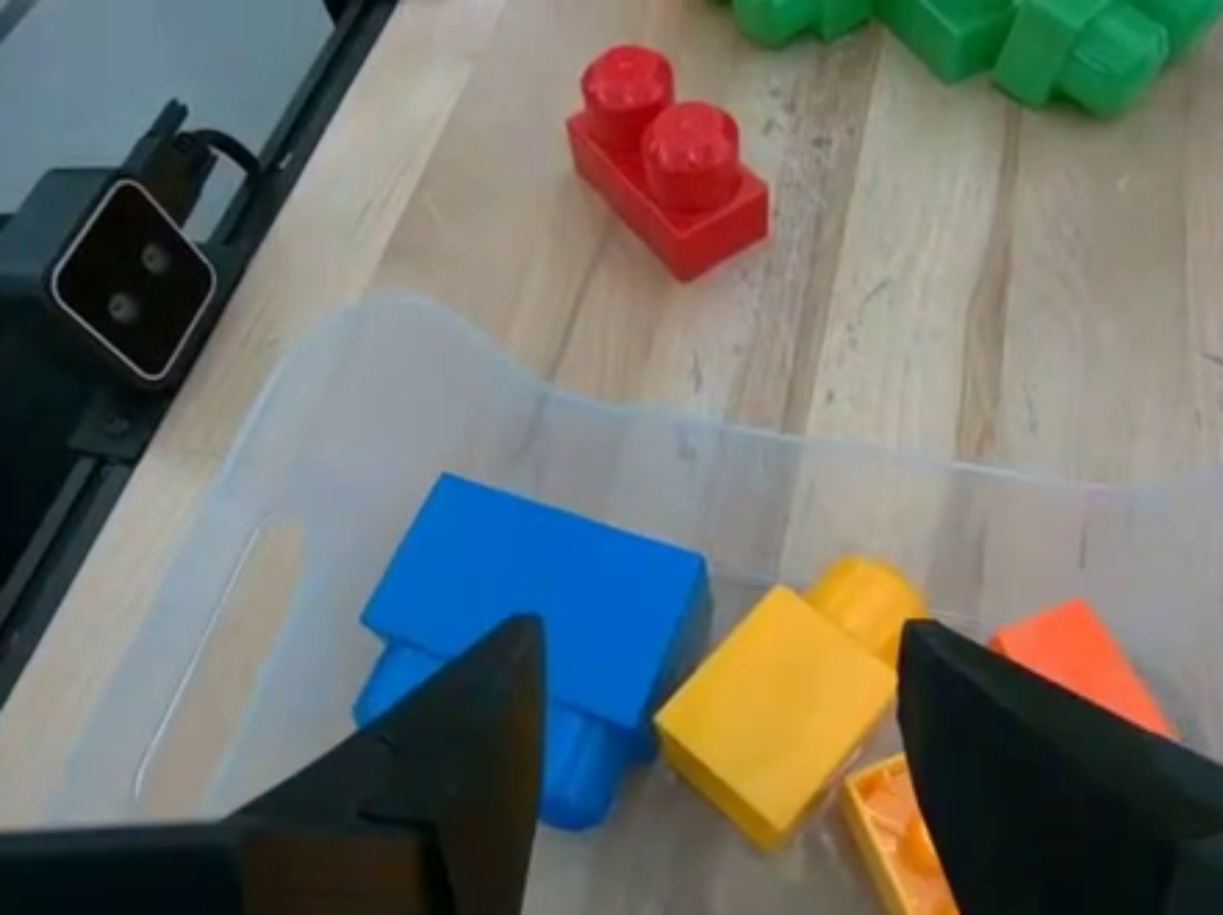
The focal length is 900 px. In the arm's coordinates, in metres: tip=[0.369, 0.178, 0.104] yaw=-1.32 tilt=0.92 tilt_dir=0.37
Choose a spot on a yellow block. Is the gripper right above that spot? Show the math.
Yellow block: at (794, 702)
Where the gripper would land: (755, 782)
Error right in the picture ≈ 0.008 m
Error up in the picture ≈ 0.015 m
Picture right, in the arm's axes = (cos(yaw), sin(yaw)) = (cos(-1.32), sin(-1.32)) = (0.248, -0.969)
Picture up, in the arm's axes = (-sin(yaw), cos(yaw)) = (0.969, 0.248)
Move = error right × picture right + error up × picture up = 0.008 × (0.248, -0.969) + 0.015 × (0.969, 0.248) = (0.017, -0.004) m
New position = tip + move = (0.369, 0.178) + (0.017, -0.004) = (0.386, 0.174) m
Distance to move = √(0.017² + (-0.004)²) = 0.017 m
Lined up (within 0.02 m)? 0.017 < 0.02, so yes
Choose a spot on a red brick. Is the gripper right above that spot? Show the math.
Red brick: at (669, 159)
Where the gripper would land: (755, 782)
Error right in the picture ≈ -0.012 m
Error up in the picture ≈ 0.161 m
Picture right, in the arm's axes = (cos(yaw), sin(yaw)) = (cos(-1.32), sin(-1.32)) = (0.248, -0.969)
Picture up, in the arm's axes = (-sin(yaw), cos(yaw)) = (0.969, 0.248)
Move = error right × picture right + error up × picture up = -0.012 × (0.248, -0.969) + 0.161 × (0.969, 0.248) = (0.153, 0.052) m
New position = tip + move = (0.369, 0.178) + (0.153, 0.052) = (0.522, 0.230) m
Distance to move = √(0.153² + 0.052²) = 0.162 m
Lined up (within 0.02 m)? 0.162 ≥ 0.02, so no
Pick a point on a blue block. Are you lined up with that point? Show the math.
Blue block: at (536, 567)
Where the gripper would land: (755, 782)
Error right in the picture ≈ -0.042 m
Error up in the picture ≈ 0.045 m
Picture right, in the arm's axes = (cos(yaw), sin(yaw)) = (cos(-1.32), sin(-1.32)) = (0.248, -0.969)
Picture up, in the arm's axes = (-sin(yaw), cos(yaw)) = (0.969, 0.248)
Move = error right × picture right + error up × picture up = -0.042 × (0.248, -0.969) + 0.045 × (0.969, 0.248) = (0.033, 0.052) m
New position = tip + move = (0.369, 0.178) + (0.033, 0.052) = (0.402, 0.230) m
Distance to move = √(0.033² + 0.052²) = 0.062 m
Lined up (within 0.02 m)? 0.062 ≥ 0.02, so no
